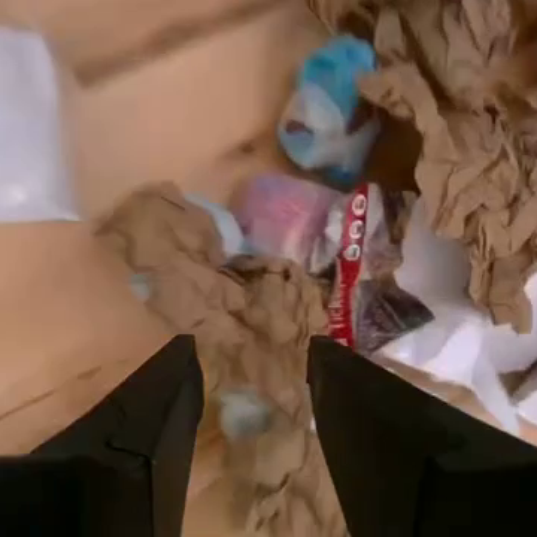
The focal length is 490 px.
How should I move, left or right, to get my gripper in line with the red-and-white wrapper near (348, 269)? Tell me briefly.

My answer: right.

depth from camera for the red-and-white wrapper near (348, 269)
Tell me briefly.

Close to 6.5 in.

